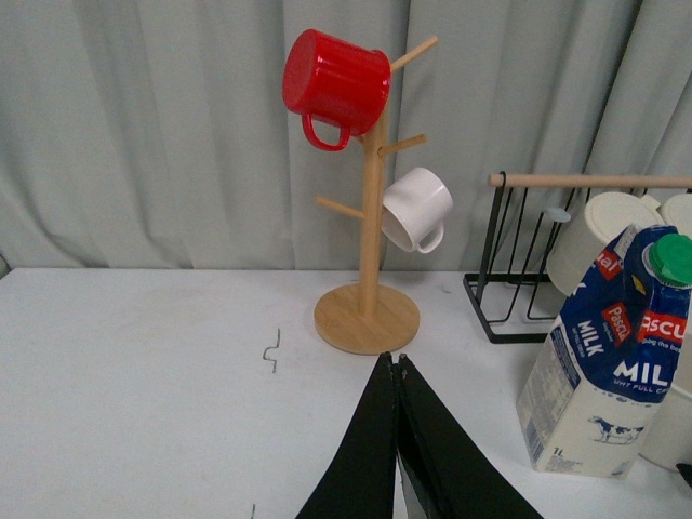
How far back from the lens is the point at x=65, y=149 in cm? 48.1 centimetres
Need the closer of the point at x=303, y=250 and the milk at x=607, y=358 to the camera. the milk at x=607, y=358
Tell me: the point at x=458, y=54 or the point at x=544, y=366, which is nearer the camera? the point at x=544, y=366
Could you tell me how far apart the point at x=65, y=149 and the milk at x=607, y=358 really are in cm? 56.3 centimetres
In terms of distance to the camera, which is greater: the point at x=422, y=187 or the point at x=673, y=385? the point at x=422, y=187
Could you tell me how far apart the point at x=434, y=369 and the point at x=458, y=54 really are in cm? 32.6 centimetres
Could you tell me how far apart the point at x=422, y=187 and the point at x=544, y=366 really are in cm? 20.9 centimetres
